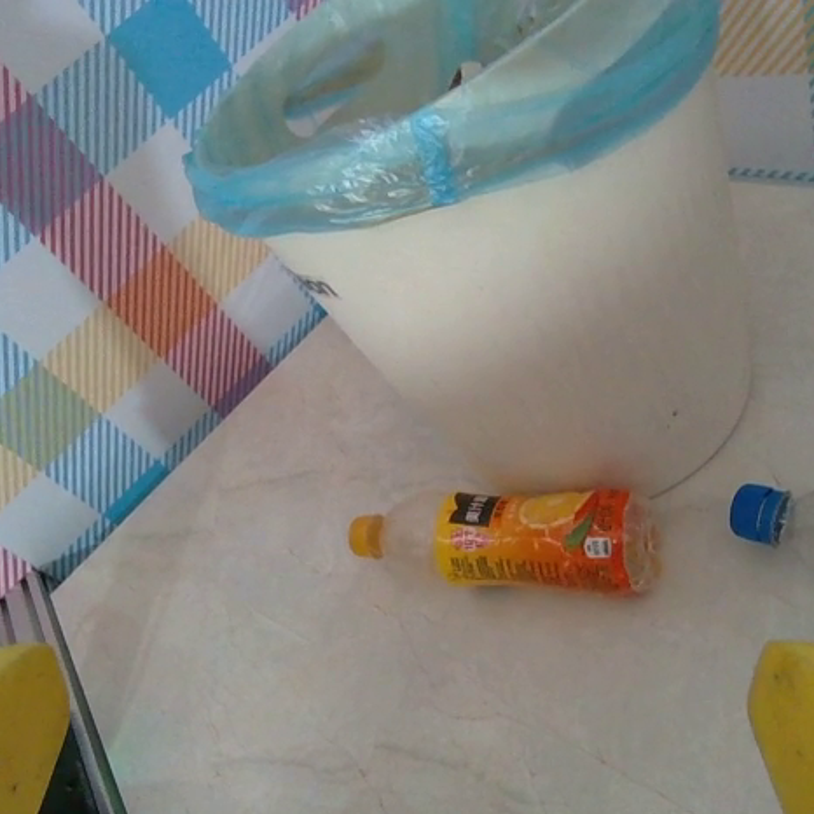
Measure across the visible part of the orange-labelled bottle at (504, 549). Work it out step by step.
Physical size: about 5.3 cm
Opposite edges: (504, 496), (504, 584)
Size in the image = 584 - 496 = 88 px
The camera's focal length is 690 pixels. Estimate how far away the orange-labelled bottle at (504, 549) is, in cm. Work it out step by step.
Distance = focal length * physical size / size in the image = 690 * 5.3 / 88 = 41.6 cm
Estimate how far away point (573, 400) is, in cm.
36.5
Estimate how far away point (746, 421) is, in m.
0.443
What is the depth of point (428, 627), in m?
0.463
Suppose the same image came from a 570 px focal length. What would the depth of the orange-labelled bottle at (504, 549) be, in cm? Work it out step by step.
Distance = focal length * physical size / size in the image = 570 * 5.3 / 88 = 34.3 cm
